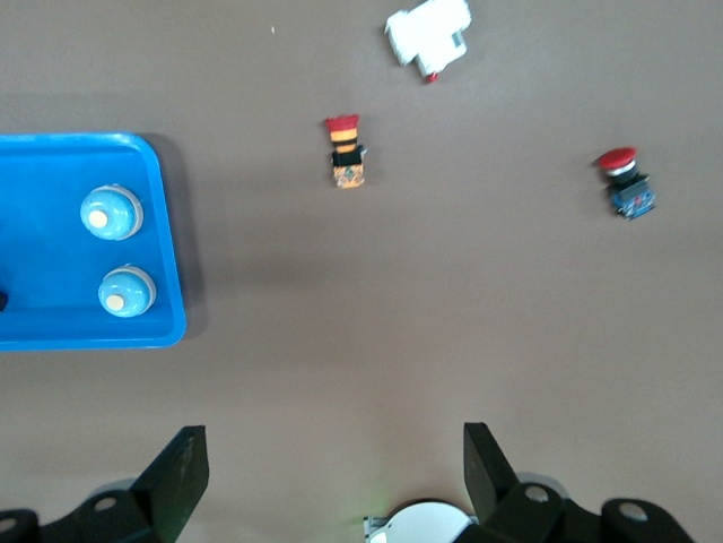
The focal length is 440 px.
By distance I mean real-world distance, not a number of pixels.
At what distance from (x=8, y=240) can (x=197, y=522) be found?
0.503 m

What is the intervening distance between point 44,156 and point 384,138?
39.7cm

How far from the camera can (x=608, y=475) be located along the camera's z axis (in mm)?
671

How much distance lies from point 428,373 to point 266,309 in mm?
240

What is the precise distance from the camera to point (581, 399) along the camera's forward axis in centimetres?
62.5

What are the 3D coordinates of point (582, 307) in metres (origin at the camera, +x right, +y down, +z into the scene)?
(0.289, 0.045, 0.575)

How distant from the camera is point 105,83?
48.2 centimetres

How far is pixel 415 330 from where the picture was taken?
586 millimetres

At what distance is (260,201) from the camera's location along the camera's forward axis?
1.730 feet

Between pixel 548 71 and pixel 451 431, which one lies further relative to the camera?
pixel 451 431

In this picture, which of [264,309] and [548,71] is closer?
[548,71]

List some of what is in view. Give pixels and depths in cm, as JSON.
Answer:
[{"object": "bells", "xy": [111, 212], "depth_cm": 49.1}]

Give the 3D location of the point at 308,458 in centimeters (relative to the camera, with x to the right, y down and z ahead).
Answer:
(-8.3, 28.0, 65.8)

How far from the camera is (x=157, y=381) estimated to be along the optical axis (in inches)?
24.11

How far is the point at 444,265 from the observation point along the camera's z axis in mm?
555

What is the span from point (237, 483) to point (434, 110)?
608 millimetres

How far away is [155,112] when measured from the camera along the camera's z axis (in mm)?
493

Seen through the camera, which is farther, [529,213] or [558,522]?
[529,213]
